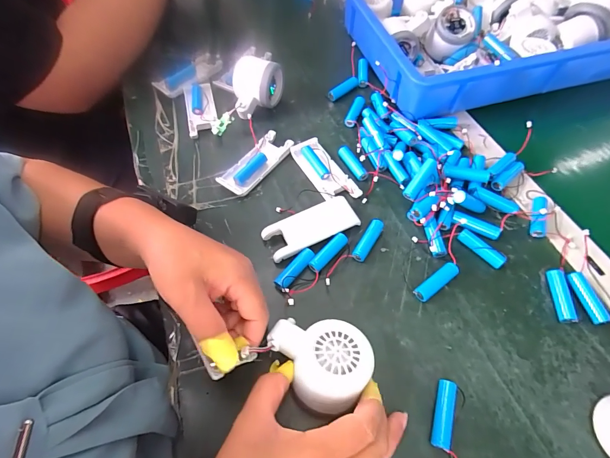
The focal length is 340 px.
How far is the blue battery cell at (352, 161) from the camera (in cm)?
42.3
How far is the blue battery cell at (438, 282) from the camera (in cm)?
34.3
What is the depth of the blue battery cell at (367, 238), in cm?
36.5
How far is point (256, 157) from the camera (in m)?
0.418
